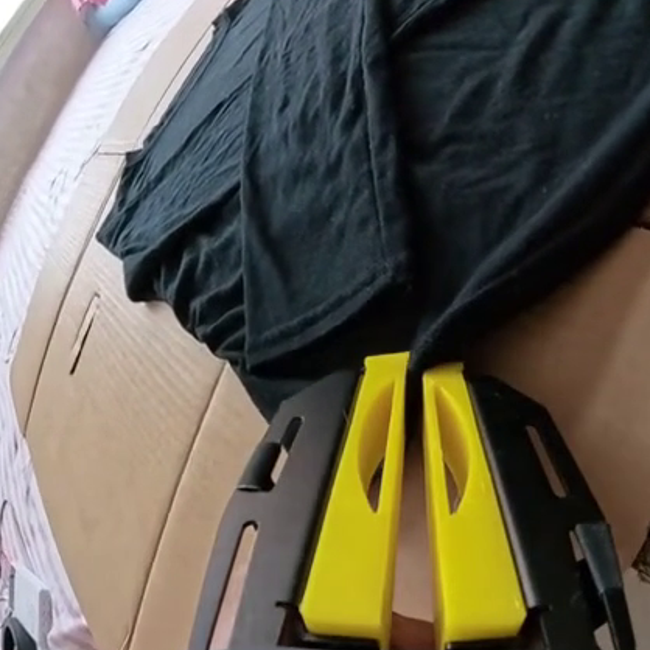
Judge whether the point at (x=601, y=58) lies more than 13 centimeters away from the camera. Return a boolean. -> true
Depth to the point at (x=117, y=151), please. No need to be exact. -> Estimated at 74 centimeters.
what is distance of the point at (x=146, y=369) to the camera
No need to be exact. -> Looks like 41 centimeters.
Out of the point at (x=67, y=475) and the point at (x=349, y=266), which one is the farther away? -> It would be the point at (x=67, y=475).
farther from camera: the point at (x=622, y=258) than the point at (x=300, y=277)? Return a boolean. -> false
